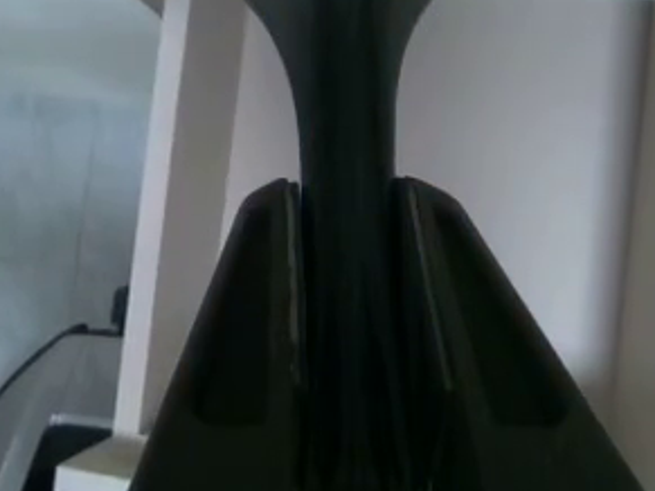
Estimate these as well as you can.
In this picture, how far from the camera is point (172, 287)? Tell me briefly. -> The depth of point (172, 287) is 18.9 inches.
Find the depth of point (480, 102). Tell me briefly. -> The depth of point (480, 102) is 21.4 inches.
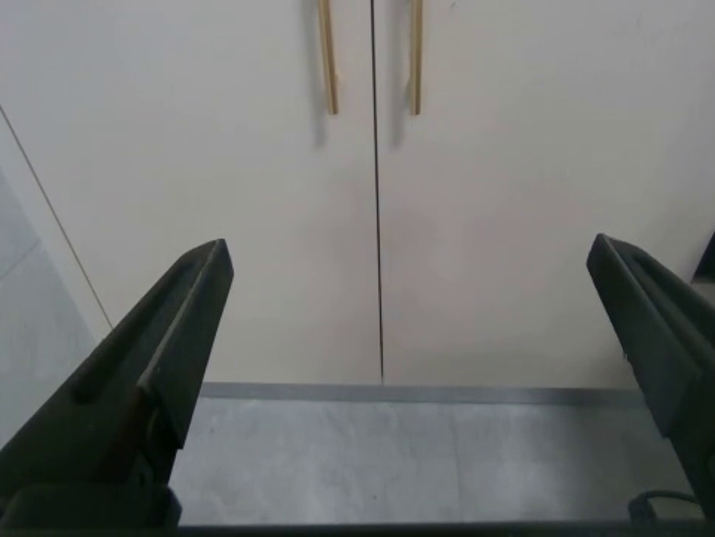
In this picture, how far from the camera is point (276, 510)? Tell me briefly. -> The depth of point (276, 510) is 28.6 inches.
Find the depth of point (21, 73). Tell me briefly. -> The depth of point (21, 73) is 18.6 inches.
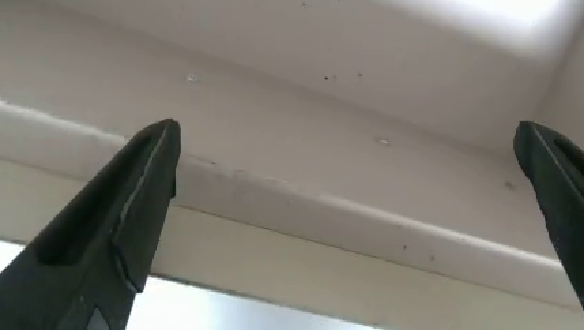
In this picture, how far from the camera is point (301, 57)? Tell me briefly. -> The depth of point (301, 57) is 9.3 inches.
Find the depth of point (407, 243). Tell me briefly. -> The depth of point (407, 243) is 6.0 inches.
